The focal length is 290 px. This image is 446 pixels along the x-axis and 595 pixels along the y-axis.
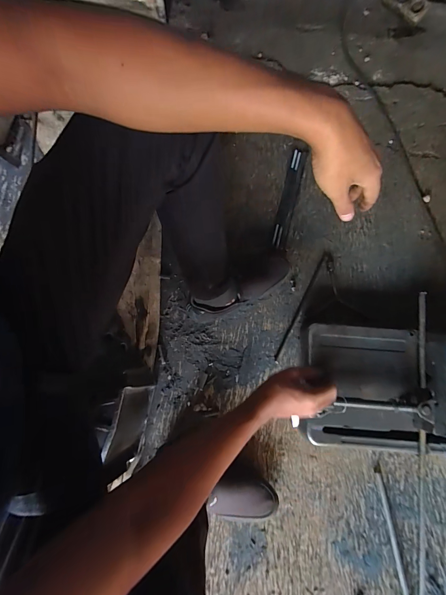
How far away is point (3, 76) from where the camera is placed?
202 millimetres

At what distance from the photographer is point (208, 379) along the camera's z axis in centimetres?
68.8

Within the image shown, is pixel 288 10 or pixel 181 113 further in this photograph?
pixel 288 10

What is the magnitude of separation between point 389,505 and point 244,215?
743 mm

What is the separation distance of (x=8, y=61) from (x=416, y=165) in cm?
92.4

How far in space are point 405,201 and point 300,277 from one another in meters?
0.360

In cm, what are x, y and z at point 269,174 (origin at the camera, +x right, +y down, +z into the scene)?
(12.9, -33.8, 79.9)

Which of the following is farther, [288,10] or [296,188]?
[288,10]

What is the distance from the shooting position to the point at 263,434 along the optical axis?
65.6 centimetres

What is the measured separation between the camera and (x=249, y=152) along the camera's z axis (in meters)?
0.817

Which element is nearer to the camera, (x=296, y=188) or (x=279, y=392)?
(x=279, y=392)

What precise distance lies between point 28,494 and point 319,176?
1.442 ft

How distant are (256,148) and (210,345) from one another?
22.21 inches

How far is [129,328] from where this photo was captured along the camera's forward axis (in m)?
0.722

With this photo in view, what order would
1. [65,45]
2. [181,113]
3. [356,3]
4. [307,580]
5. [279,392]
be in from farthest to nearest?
[356,3]
[307,580]
[279,392]
[181,113]
[65,45]

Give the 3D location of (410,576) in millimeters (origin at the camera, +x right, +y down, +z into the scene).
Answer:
(382, 568, 591)

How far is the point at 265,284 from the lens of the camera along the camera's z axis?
677 mm

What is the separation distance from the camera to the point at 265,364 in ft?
2.271

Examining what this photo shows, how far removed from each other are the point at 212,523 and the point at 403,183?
0.958 metres

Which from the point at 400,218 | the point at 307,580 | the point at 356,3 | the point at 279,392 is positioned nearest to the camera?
the point at 279,392

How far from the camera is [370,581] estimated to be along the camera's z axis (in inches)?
23.09

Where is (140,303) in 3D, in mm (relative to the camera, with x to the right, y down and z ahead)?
(-207, 14, 725)

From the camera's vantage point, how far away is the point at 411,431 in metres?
0.586
